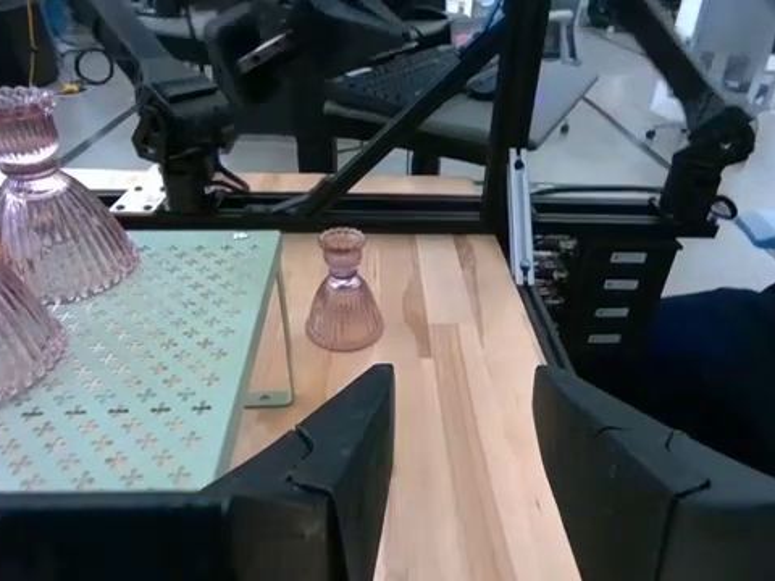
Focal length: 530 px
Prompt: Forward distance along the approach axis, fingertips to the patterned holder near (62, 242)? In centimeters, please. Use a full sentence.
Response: The remaining forward travel before the fingers are even with the patterned holder near (62, 242) is 15.5 cm.

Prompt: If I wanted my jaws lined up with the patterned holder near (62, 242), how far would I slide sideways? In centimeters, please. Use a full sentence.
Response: The sideways correction needed to align the end effector with the patterned holder near (62, 242) is 18.9 cm left.

